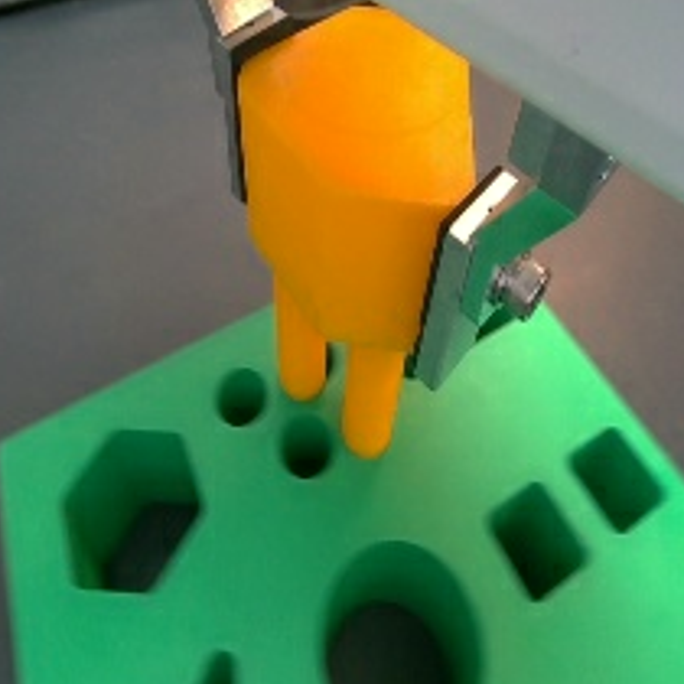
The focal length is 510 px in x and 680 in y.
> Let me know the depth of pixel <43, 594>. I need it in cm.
16.5 centimeters.
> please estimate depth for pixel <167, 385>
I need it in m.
0.207 meters.
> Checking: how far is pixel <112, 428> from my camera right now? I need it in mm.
196 millimeters.
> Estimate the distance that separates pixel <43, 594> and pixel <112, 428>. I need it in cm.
5.1 centimeters.
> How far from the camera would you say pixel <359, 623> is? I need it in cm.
21.1 centimeters.
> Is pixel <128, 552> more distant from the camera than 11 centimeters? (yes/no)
Yes.
